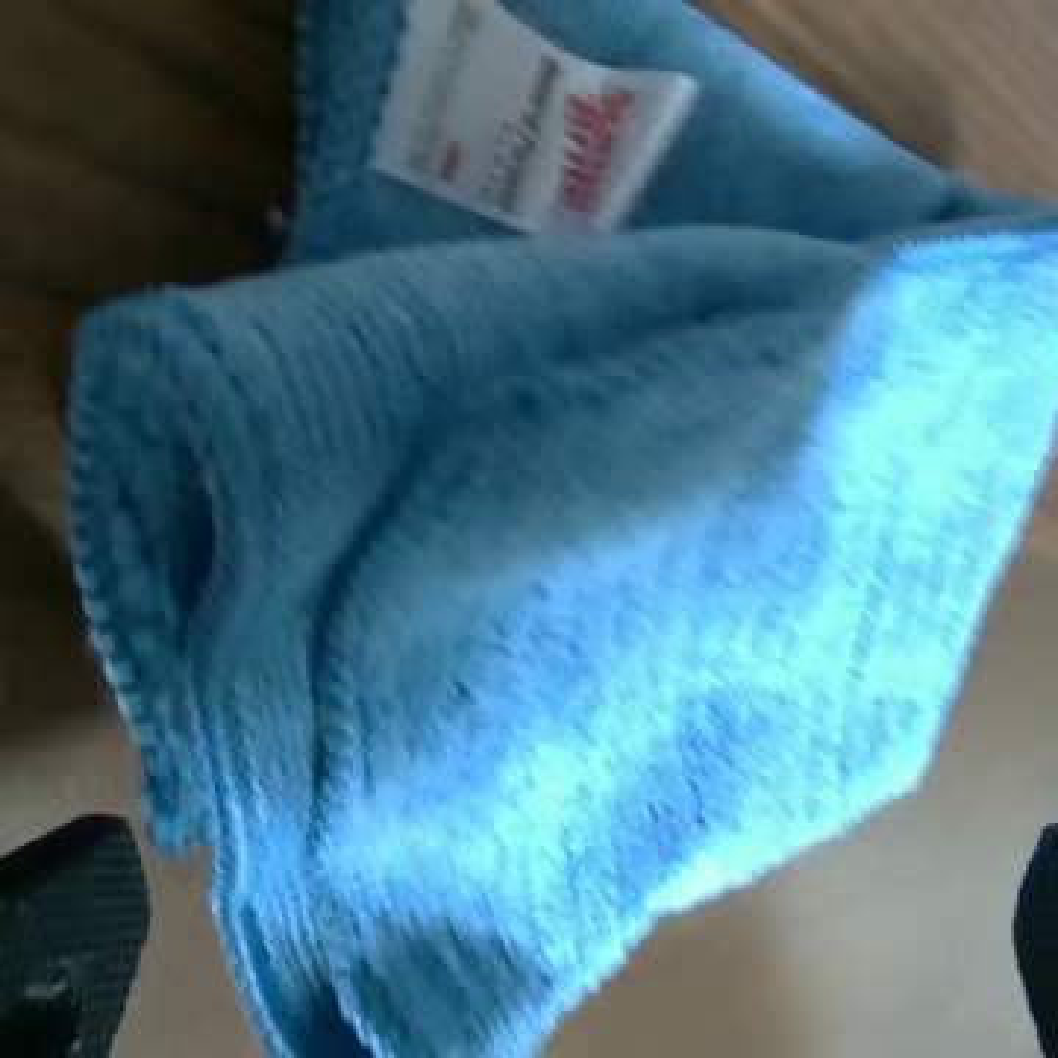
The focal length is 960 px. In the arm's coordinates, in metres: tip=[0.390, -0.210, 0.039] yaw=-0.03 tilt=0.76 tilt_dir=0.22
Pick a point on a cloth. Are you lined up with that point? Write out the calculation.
Cloth: at (548, 509)
Where the gripper would land if lowered vertically: (437, 785)
Gap right in the picture ≈ 0.013 m
Gap up in the picture ≈ 0.031 m
Picture right, in the arm's axes = (cos(yaw), sin(yaw)) = (cos(-0.03), sin(-0.03)) = (1.000, -0.030)
Picture up, in the arm's axes = (-sin(yaw), cos(yaw)) = (0.030, 1.000)
Move = gap right × picture right + gap up × picture up = 0.013 × (1.000, -0.030) + 0.031 × (0.030, 1.000) = (0.014, 0.031) m
Target = tip + move = (0.390, -0.210) + (0.014, 0.031) = (0.404, -0.179) m
Length of the move = √(0.014² + 0.031²) = 0.034 m
Lined up (within 0.02 m)? 0.034 ≥ 0.02, so no
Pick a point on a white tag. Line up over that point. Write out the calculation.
White tag: at (527, 133)
Where the gripper would land if lowered vertically: (437, 785)
Gap right in the picture ≈ 0.024 m
Gap up in the picture ≈ 0.073 m
Picture right, in the arm's axes = (cos(yaw), sin(yaw)) = (cos(-0.03), sin(-0.03)) = (1.000, -0.030)
Picture up, in the arm's axes = (-sin(yaw), cos(yaw)) = (0.030, 1.000)
Move = gap right × picture right + gap up × picture up = 0.024 × (1.000, -0.030) + 0.073 × (0.030, 1.000) = (0.026, 0.072) m
Target = tip + move = (0.390, -0.210) + (0.026, 0.072) = (0.416, -0.138) m
Length of the move = √(0.026² + 0.072²) = 0.077 m
Already lined up (within 0.02 m)? 0.077 ≥ 0.02, so no
